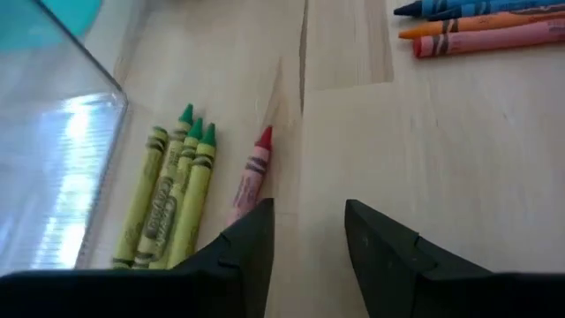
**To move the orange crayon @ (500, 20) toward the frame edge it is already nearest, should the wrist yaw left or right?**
left

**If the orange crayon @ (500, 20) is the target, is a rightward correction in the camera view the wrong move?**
no

